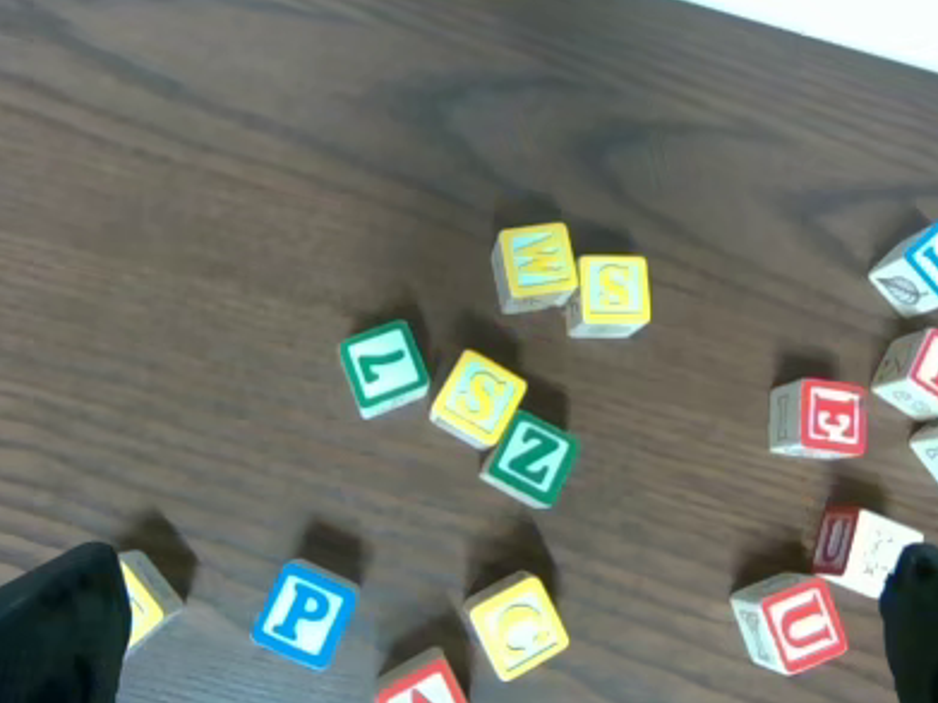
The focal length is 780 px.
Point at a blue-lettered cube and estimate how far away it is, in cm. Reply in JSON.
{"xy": [310, 605], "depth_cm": 28.9}
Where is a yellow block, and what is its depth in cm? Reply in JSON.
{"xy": [519, 627], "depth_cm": 29.7}
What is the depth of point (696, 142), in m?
0.394
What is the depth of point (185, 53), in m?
0.370
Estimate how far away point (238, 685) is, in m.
0.306
